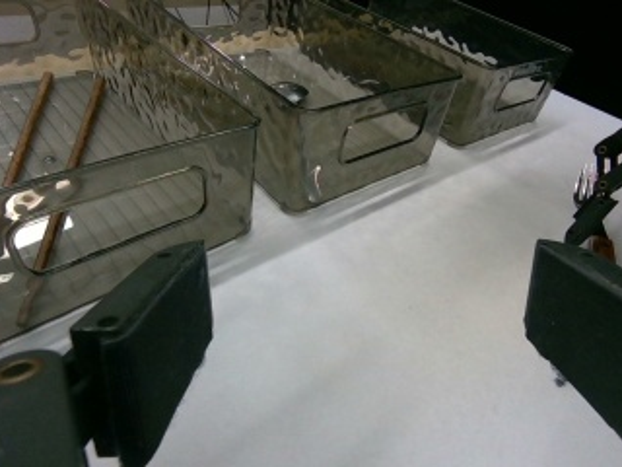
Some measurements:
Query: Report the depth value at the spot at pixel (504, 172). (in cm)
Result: 36.3 centimeters
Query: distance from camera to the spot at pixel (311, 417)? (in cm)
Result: 18.4 centimeters
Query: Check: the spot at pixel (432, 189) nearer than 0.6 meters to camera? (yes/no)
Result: Yes
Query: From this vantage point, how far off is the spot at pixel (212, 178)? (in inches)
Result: 8.5 inches
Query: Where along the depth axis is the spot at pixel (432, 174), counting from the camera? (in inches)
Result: 13.6 inches
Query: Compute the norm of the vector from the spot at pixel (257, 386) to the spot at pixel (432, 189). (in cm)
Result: 21.0 centimeters
